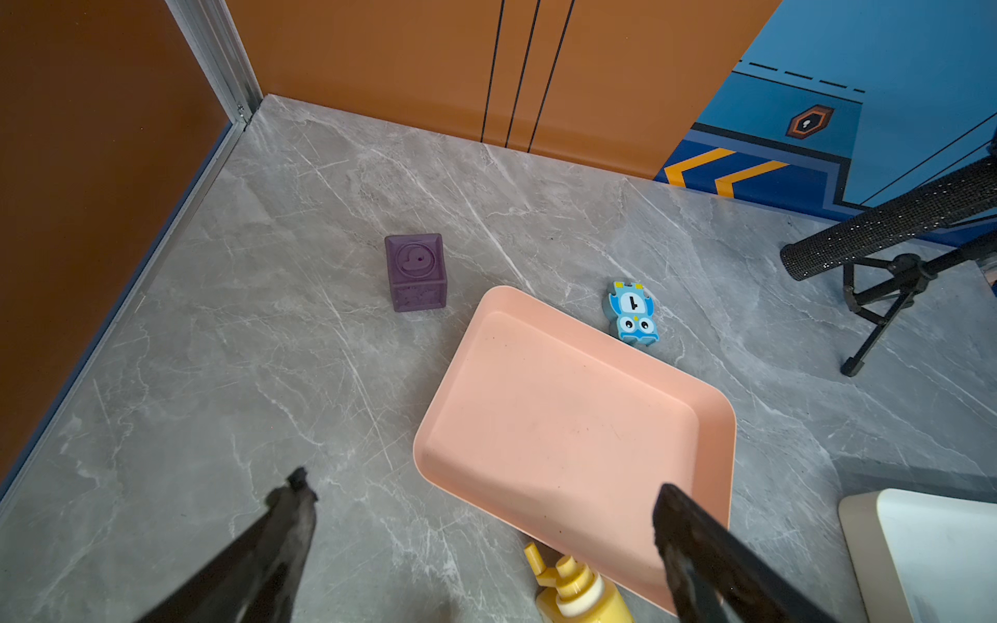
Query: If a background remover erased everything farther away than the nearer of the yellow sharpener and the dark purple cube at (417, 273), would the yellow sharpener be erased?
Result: No.
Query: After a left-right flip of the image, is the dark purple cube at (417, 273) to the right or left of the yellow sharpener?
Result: Right.
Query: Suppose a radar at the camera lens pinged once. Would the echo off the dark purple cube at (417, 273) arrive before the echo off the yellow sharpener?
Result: No.
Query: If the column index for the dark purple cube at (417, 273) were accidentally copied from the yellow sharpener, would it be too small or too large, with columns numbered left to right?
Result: Too large.
